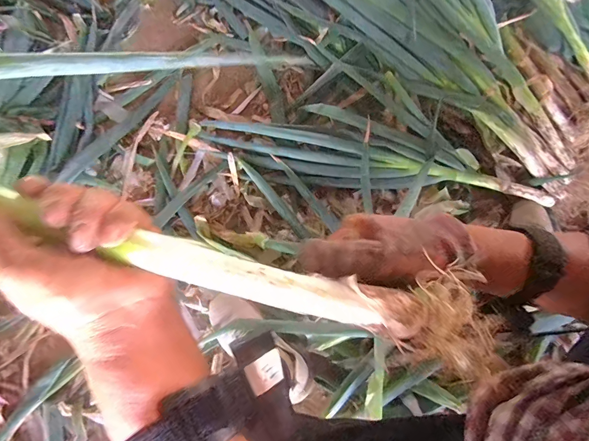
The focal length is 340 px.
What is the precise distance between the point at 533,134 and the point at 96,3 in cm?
118.5

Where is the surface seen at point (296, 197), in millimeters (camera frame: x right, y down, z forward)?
(7, -52, 784)

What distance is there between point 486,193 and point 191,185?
67.2 cm

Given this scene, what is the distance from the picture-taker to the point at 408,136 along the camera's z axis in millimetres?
744

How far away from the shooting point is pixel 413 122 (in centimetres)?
74.7

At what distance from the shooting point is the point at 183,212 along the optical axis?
0.782 meters

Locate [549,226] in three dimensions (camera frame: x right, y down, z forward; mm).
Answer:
(560, 14, 712)

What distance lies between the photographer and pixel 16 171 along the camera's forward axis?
746 mm

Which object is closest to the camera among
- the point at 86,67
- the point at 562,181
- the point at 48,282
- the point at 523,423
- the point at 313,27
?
the point at 48,282

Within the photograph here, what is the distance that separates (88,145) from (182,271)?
0.805 m

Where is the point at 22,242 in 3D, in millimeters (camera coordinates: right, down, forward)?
(-148, 12, 197)

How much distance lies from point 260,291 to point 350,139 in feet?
2.043

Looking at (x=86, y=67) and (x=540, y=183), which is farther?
(x=540, y=183)

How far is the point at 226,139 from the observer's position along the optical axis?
830 millimetres

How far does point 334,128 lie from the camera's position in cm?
79.7

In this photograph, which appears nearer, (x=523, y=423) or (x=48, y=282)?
(x=48, y=282)

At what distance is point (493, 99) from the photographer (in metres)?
0.716

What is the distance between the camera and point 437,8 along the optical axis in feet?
2.348

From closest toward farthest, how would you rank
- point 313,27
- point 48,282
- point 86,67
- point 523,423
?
point 48,282, point 523,423, point 86,67, point 313,27

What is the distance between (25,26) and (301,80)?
26.22 inches

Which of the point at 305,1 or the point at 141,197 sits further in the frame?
the point at 305,1

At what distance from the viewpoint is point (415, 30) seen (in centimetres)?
73.1

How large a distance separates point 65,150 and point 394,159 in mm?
758
